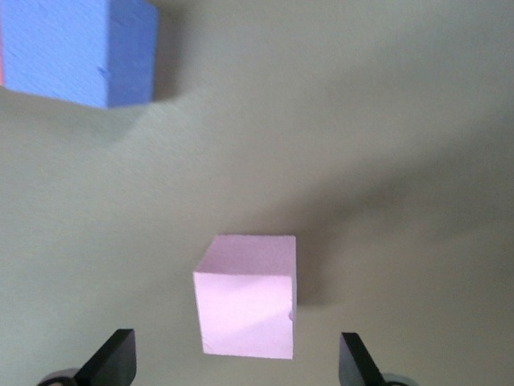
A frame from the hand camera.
Suppose you stand behind the camera facing the same way. Which shoulder, right or left, is the light blue block @ (x=79, y=51) farther from?
1) left
2) right

2

If the light purple foam cube @ (x=245, y=273) had been mistakenly moved to exactly where the light blue block @ (x=79, y=51) is, which way would it need to go back in the image, right or left?
1) left
2) right

2

